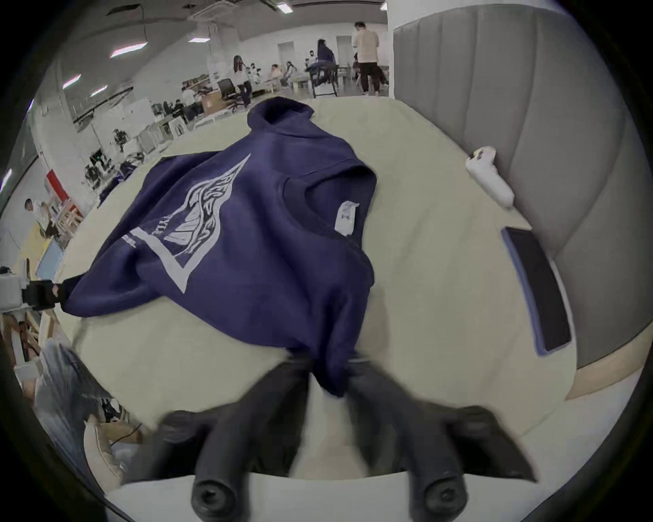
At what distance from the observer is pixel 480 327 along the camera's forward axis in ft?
0.423

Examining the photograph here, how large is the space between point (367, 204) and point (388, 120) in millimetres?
392

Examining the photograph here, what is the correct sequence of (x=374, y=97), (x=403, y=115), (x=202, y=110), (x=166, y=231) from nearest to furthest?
(x=166, y=231), (x=403, y=115), (x=374, y=97), (x=202, y=110)

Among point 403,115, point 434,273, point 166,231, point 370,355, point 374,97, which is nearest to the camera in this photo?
point 370,355

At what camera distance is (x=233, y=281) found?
0.523ft

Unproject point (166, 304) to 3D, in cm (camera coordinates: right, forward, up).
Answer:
(-18.5, 17.0, -5.0)

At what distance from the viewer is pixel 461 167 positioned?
27.1cm

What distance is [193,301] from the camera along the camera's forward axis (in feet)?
0.521

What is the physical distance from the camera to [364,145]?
1.045 feet

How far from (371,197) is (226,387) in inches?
9.78

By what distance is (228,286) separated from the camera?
0.514 feet

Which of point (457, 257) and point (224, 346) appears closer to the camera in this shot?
point (224, 346)

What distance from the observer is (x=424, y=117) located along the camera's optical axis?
459 mm

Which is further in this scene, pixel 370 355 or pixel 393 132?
pixel 393 132

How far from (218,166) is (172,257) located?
0.508ft

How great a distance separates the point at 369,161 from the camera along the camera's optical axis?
0.922ft

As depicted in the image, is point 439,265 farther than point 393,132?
No

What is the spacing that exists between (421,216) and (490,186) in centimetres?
16.5

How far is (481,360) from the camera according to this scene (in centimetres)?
11.4

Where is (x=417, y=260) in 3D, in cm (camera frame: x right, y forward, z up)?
(8.8, 17.5, 0.1)

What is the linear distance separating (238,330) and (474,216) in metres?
0.296

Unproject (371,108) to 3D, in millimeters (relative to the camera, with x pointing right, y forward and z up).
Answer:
(151, 510, 519)

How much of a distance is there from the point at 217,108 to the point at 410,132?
805.9 cm
